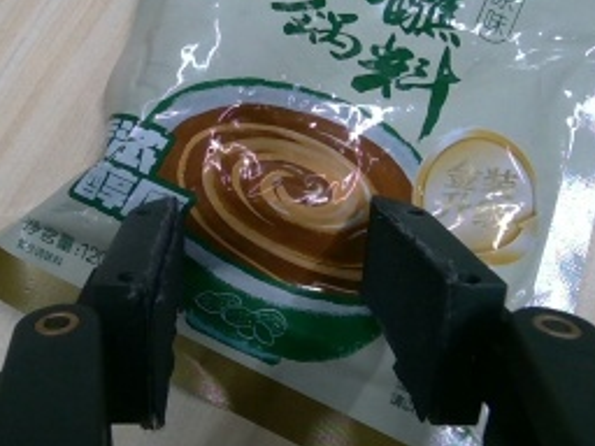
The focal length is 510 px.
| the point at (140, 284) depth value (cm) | 7 |
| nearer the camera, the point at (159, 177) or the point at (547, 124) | point at (159, 177) |
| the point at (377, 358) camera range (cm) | 11 |
